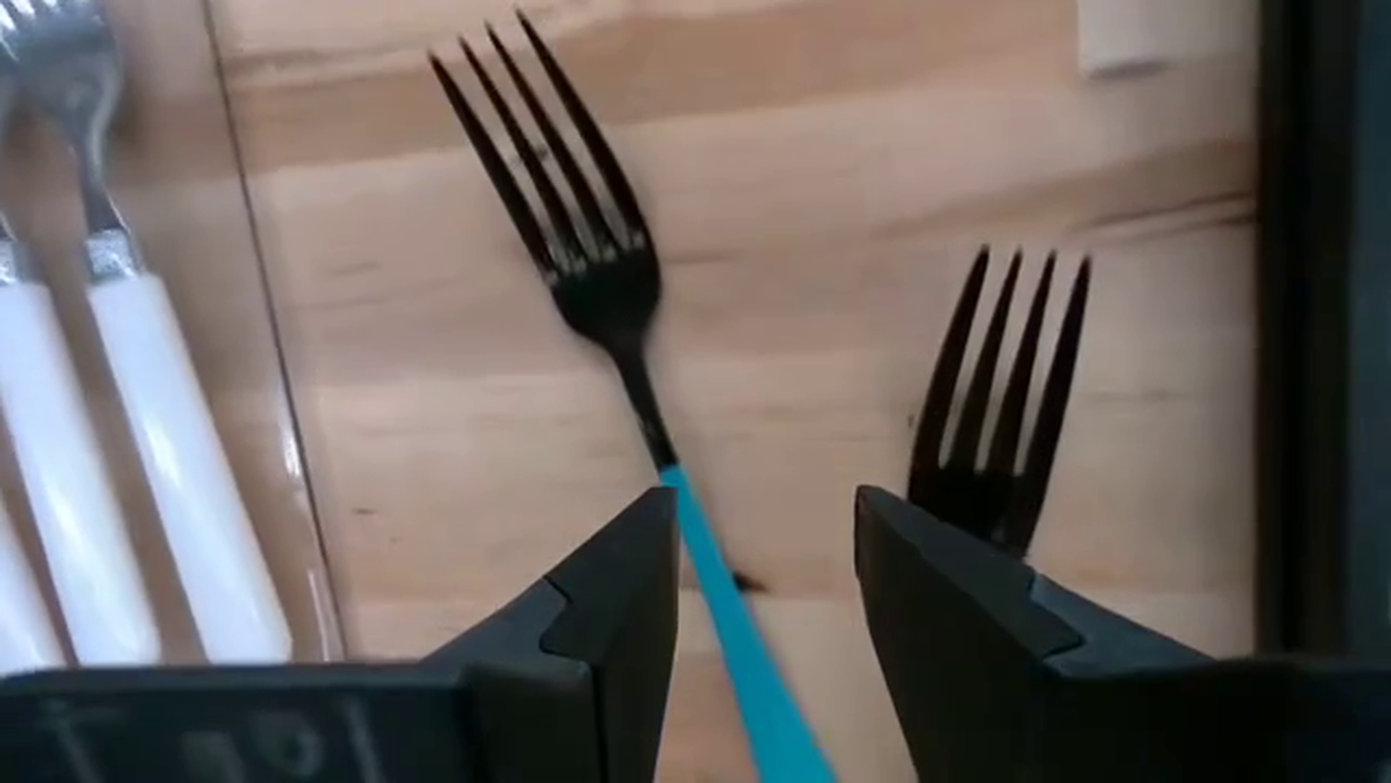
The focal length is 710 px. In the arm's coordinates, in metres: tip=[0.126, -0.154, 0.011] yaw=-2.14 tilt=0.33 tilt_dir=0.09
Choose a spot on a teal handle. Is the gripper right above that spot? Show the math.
Teal handle: pixel (729, 610)
Going straight down, the gripper lands at: (789, 478)
Error right in the picture ≈ -0.011 m
Error up in the picture ≈ -0.026 m
Picture right, in the arm's axes = (cos(yaw), sin(yaw)) = (cos(-2.14), sin(-2.14)) = (-0.539, -0.842)
Picture up, in the arm's axes = (-sin(yaw), cos(yaw)) = (0.842, -0.539)
Move = error right × picture right + error up × picture up = -0.011 × (-0.539, -0.842) + (-0.026) × (0.842, -0.539) = (-0.016, 0.023) m
Target = tip + move = (0.126, -0.154) + (-0.016, 0.023) = (0.110, -0.131) m
Distance to move = √((-0.016)² + 0.023²) = 0.028 m
Lined up (within 0.02 m)? 0.028 ≥ 0.02, so no
